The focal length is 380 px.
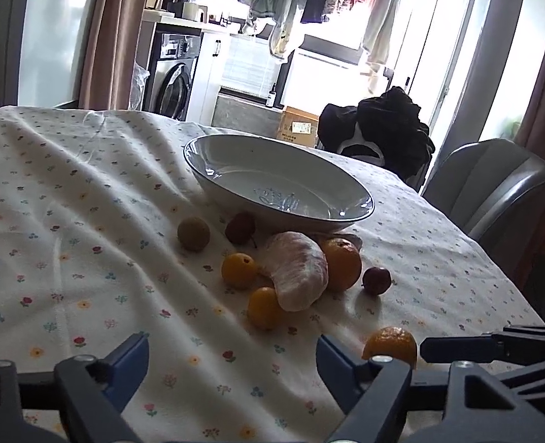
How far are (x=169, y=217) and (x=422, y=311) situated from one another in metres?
0.237

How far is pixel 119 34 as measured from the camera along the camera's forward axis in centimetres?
111.2

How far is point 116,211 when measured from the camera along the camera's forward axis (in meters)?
0.287

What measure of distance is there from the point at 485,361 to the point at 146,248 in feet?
0.826

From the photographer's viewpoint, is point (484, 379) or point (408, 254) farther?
point (408, 254)

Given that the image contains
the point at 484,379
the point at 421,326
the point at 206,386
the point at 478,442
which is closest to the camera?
the point at 478,442

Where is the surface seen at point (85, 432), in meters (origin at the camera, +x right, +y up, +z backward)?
(-0.035, -0.041, -0.058)

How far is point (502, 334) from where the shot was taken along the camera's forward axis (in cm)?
20.7

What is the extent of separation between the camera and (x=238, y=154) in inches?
17.44

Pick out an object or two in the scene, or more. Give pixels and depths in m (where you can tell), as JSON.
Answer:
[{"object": "bowl", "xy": [199, 165]}, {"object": "grey chair", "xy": [487, 180], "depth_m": 1.036}]

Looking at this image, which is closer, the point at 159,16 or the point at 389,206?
the point at 389,206

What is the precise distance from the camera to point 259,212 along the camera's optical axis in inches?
12.22

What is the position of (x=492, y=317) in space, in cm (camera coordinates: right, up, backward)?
(23.1, -9.3, -33.4)

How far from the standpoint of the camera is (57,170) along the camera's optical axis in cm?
32.4

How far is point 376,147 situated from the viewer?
1317 mm

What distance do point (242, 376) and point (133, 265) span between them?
10.8cm

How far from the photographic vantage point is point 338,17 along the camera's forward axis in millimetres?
2045

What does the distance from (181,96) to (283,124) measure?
2.596 ft
